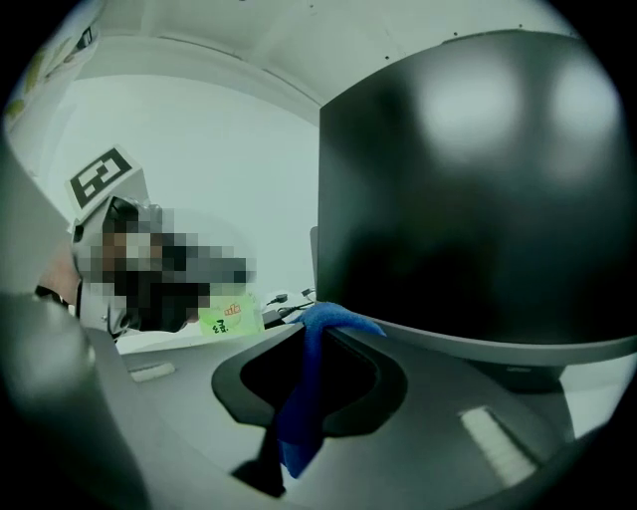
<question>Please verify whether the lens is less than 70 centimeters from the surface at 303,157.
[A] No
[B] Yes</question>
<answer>[A] No</answer>
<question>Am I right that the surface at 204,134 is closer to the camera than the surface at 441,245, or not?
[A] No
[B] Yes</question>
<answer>[A] No</answer>
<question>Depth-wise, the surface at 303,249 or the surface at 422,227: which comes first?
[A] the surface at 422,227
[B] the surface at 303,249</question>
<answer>[A] the surface at 422,227</answer>
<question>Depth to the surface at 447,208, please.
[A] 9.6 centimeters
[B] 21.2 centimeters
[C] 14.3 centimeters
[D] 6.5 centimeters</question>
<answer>[A] 9.6 centimeters</answer>
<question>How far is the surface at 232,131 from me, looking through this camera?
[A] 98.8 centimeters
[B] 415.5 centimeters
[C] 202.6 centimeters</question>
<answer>[A] 98.8 centimeters</answer>
